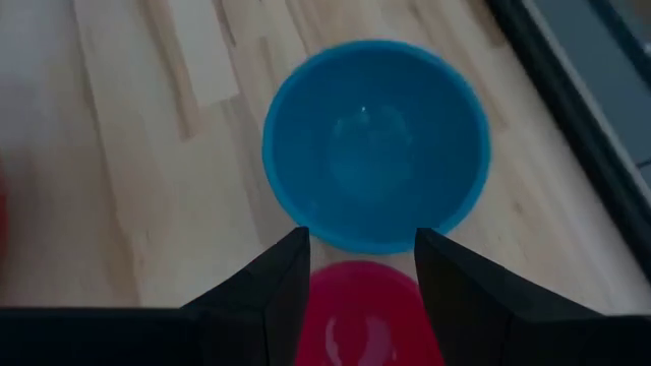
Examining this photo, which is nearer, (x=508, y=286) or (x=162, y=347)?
(x=162, y=347)

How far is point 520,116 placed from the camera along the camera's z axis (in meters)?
0.29

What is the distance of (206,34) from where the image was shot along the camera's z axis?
32.7 centimetres

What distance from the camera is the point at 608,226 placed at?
10.36 inches

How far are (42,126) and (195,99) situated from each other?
15.0 cm

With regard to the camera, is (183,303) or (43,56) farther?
(43,56)

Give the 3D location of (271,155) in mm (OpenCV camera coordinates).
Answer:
(-37, -20, 224)

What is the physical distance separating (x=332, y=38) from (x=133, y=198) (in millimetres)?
235

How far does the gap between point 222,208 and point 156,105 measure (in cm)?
12.3

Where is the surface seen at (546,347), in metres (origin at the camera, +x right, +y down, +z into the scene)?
(0.033, 0.024, 0.049)

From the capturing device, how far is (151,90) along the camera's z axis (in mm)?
315

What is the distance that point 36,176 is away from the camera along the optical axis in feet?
0.98

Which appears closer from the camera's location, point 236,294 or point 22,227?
point 236,294

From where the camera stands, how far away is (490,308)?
0.06m

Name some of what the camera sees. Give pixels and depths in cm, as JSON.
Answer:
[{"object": "magenta bowl", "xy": [356, 310], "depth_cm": 25.0}, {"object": "blue bowl", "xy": [375, 143], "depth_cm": 27.6}]

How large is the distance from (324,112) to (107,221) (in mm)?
211

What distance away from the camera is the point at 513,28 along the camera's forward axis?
0.30 metres

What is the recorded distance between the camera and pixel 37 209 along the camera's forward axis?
11.46 inches
